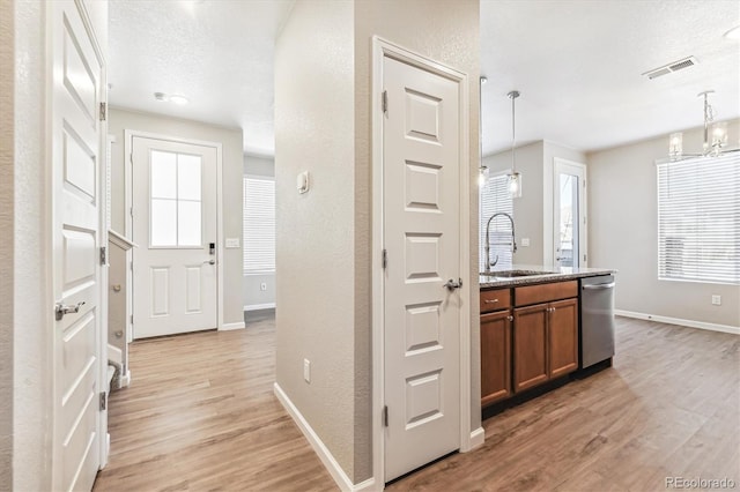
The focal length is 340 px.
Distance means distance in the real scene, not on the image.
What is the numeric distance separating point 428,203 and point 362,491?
1373 millimetres

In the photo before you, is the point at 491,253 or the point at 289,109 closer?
the point at 289,109

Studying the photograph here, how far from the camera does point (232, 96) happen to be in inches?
138

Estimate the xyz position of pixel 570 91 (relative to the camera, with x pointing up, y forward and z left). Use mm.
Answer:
(1577, 3438, -2049)

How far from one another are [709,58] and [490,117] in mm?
1890

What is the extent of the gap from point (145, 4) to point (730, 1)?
3.72 metres

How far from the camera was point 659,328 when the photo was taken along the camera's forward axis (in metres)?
4.47

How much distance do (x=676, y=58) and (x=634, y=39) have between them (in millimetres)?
591

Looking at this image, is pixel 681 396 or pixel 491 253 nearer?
pixel 681 396

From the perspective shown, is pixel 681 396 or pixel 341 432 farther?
pixel 681 396

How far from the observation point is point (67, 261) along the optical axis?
3.98 ft

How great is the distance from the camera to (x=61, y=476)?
45.3 inches

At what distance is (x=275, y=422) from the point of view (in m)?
2.16

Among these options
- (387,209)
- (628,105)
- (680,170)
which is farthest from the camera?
(680,170)

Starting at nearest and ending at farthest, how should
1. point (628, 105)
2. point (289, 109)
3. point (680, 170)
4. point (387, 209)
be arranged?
1. point (387, 209)
2. point (289, 109)
3. point (628, 105)
4. point (680, 170)

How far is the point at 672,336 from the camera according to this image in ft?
13.4

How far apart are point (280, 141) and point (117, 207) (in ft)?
8.82

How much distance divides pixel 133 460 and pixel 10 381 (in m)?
1.28

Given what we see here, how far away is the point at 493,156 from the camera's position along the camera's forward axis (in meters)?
5.89

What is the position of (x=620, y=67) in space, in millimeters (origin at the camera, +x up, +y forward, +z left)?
(1568, 2953, -2197)

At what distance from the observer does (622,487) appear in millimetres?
1574

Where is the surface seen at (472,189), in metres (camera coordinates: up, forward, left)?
(0.31, 1.87, -0.57)

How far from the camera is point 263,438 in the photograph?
77.9 inches
